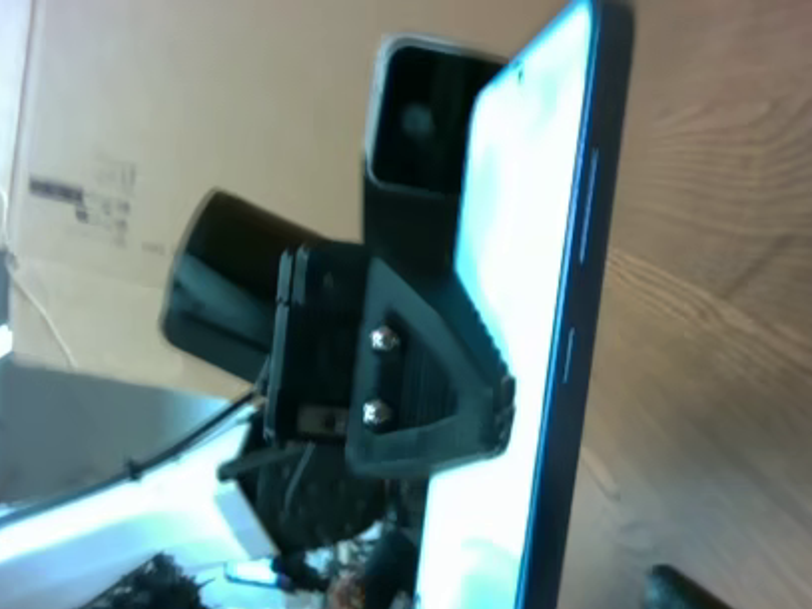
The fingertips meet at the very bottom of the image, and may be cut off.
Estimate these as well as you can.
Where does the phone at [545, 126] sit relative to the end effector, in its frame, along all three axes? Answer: Right by 22 millimetres; up by 60 millimetres; forward by 50 millimetres.
